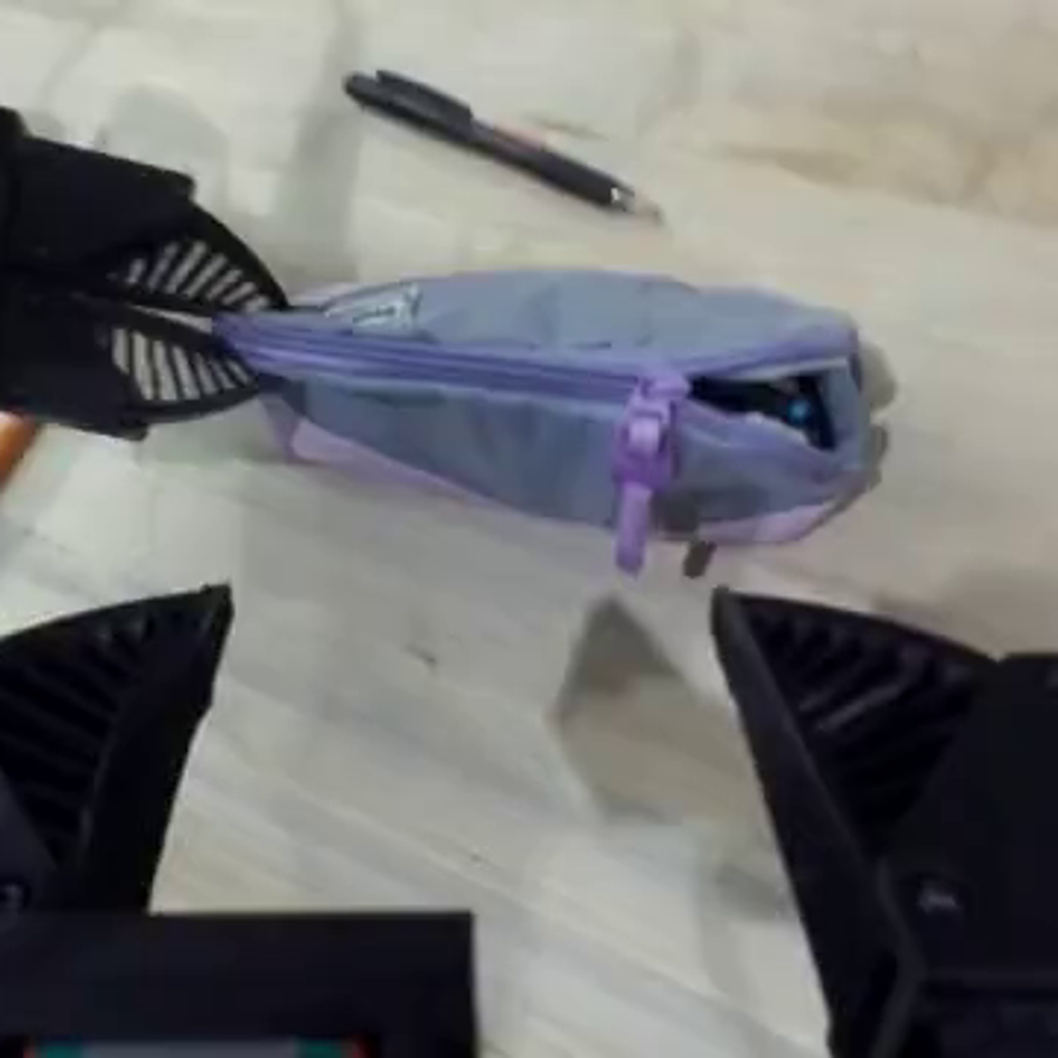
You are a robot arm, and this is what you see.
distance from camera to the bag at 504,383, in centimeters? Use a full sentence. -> Looking through the camera, the bag at 504,383 is about 31 centimeters away.
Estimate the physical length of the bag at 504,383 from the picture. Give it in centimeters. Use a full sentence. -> The real-world length of the bag at 504,383 comes to approximately 21 centimeters.
